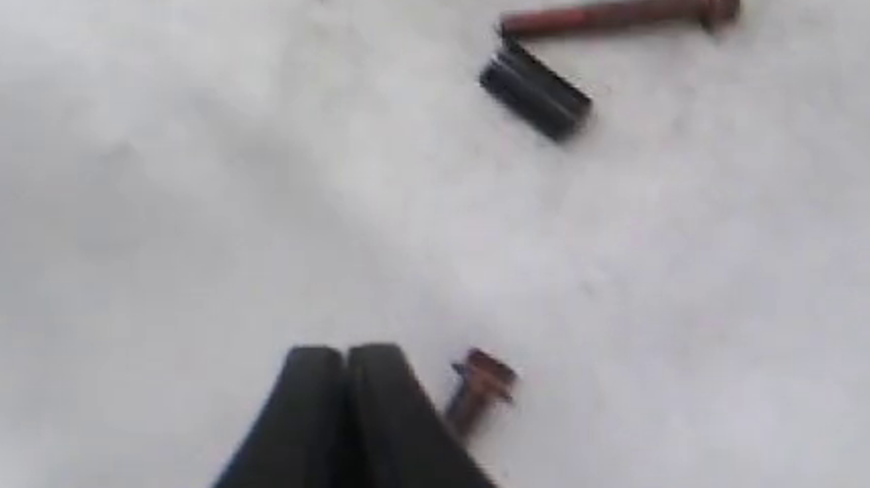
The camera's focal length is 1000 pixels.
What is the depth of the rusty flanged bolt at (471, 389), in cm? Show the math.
True span ≈ 1.6 cm
Opposite edges: (453, 368), (489, 409)
Span in pixels = √((489 − 453)² + (409 − 368)²) = 55 px
Depth = focal length × true span ÷ span in pixels = 1000 × 1.6 ÷ 55 = 29.1 cm
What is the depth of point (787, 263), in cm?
30.8
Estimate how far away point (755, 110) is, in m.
0.322
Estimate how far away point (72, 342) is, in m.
0.319
